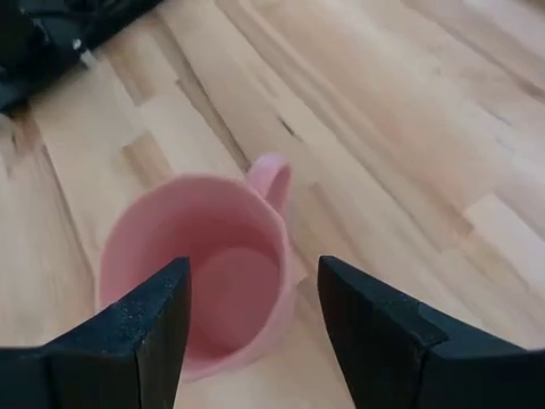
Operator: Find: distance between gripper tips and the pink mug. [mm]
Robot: About 99 millimetres.
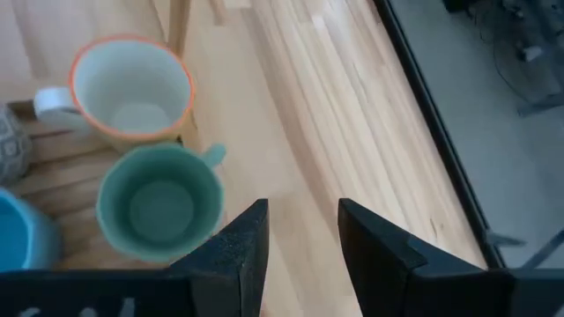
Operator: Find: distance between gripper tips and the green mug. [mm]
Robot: About 233 millimetres.
